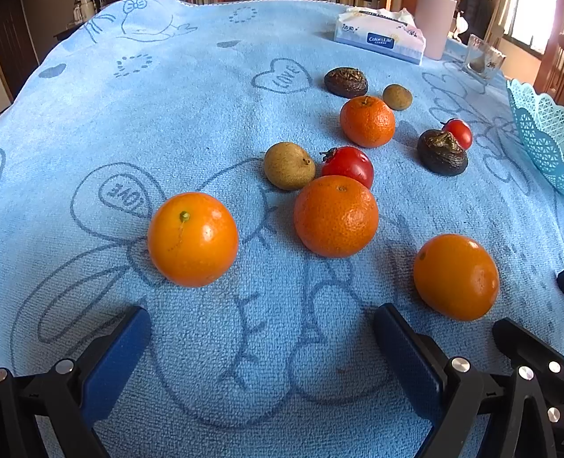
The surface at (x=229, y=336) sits 101 millimetres from the camera.
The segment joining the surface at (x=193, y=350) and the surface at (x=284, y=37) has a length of 380 millimetres.
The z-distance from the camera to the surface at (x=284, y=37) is 309 millimetres.
